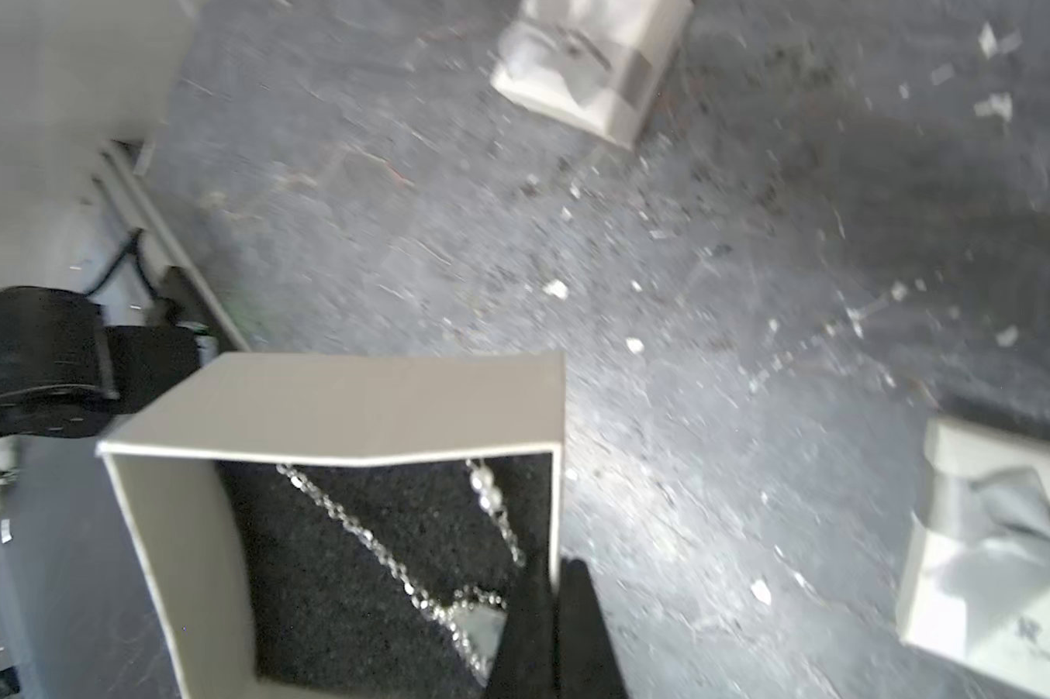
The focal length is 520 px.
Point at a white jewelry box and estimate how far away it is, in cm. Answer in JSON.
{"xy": [629, 7], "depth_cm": 23.3}
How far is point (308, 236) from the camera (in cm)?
39.1
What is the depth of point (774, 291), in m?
0.229
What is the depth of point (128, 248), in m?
0.510
